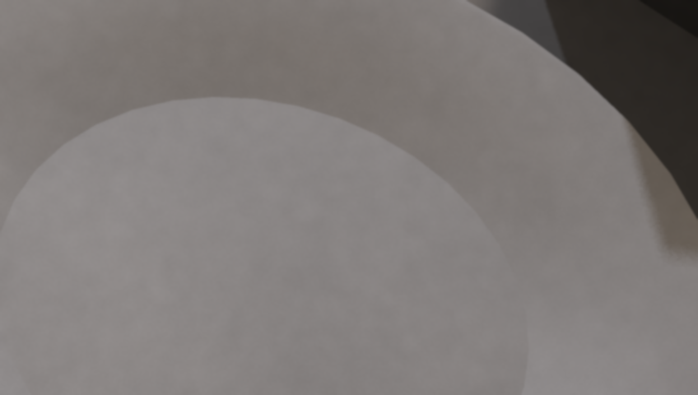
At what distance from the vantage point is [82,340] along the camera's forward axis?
458 millimetres

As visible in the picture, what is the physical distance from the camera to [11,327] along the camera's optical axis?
1.493ft

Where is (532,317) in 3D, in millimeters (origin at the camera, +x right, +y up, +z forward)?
(51, -33, 498)

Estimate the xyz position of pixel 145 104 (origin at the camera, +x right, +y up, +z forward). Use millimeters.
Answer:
(-59, 27, 518)

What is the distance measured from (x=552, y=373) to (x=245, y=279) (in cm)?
8.7

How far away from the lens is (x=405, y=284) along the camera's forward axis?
0.496m

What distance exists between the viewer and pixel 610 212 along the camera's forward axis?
0.518 metres

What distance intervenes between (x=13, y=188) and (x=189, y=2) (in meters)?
0.087

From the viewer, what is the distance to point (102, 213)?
487 mm

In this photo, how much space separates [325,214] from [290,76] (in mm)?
52

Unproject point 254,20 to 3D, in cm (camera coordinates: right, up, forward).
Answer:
(-2.8, 5.3, 54.1)

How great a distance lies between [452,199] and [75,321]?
0.398 ft

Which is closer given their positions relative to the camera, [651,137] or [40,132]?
[40,132]

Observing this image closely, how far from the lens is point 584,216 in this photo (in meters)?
0.518

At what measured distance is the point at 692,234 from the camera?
0.512 meters

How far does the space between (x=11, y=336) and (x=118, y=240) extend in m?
0.044

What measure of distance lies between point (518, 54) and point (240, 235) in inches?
4.40

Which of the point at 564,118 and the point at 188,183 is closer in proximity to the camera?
the point at 188,183

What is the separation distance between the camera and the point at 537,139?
1.750 feet

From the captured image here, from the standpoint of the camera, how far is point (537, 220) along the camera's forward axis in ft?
1.701
